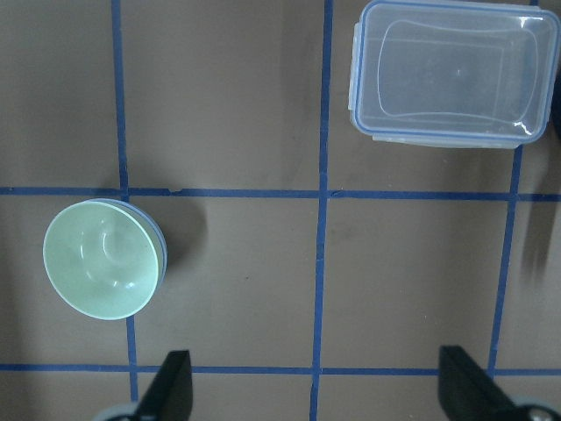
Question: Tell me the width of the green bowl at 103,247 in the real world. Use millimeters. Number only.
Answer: 136

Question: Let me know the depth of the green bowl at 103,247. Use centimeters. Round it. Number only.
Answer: 50

